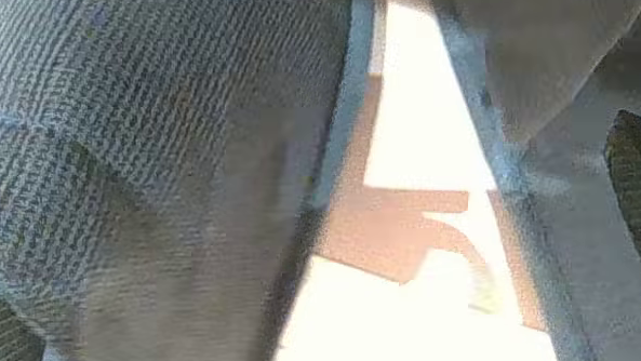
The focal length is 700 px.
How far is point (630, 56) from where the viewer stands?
15.6cm

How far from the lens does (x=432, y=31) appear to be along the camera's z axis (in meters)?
0.171

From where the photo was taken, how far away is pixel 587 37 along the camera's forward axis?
153 millimetres

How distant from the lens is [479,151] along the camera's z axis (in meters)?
0.184

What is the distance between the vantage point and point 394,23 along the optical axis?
173 mm

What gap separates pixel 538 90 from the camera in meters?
0.163

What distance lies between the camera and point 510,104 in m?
0.169

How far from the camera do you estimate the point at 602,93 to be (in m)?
0.160

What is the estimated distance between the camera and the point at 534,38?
15.8 centimetres
